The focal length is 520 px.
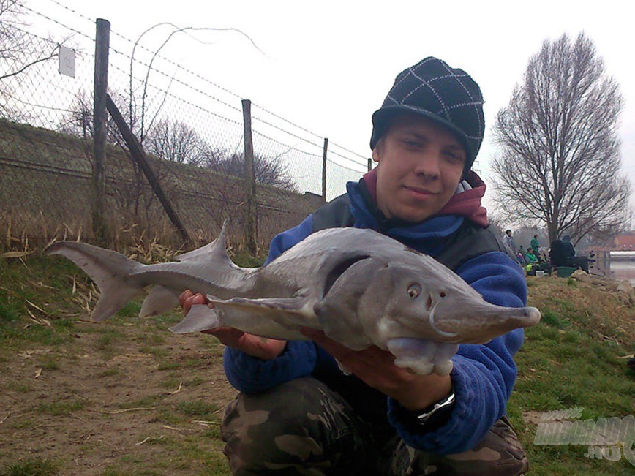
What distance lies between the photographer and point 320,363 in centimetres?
225

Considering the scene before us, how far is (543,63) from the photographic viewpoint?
25.4 m

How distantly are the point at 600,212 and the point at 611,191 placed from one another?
3.58 ft

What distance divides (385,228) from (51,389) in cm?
268

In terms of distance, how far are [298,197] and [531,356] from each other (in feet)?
20.6

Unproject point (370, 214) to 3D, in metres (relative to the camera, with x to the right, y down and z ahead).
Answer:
(0.22, -0.10, 2.18)

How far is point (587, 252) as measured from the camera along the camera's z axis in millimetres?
25601

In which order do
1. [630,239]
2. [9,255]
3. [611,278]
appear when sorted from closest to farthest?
[9,255]
[611,278]
[630,239]

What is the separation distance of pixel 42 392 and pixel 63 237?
2.24 meters

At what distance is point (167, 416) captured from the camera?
3.24 meters

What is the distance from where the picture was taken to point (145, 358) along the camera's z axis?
4247 millimetres

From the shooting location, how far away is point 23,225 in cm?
508

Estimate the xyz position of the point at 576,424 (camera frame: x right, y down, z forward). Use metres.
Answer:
(1.89, 1.37, 3.79)

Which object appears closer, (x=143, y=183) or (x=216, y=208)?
(x=143, y=183)

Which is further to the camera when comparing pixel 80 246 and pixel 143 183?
pixel 143 183

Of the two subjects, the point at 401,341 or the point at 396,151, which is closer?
the point at 401,341

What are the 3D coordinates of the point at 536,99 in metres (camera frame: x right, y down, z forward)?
(10.64, -6.75, 25.16)

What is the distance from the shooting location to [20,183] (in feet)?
17.9

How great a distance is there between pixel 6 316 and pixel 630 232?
27.1 meters

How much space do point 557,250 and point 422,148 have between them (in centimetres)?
1793

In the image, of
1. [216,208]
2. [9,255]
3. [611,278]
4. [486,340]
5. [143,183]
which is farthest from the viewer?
[611,278]

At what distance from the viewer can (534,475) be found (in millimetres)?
2963

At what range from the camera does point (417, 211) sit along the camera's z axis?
205cm
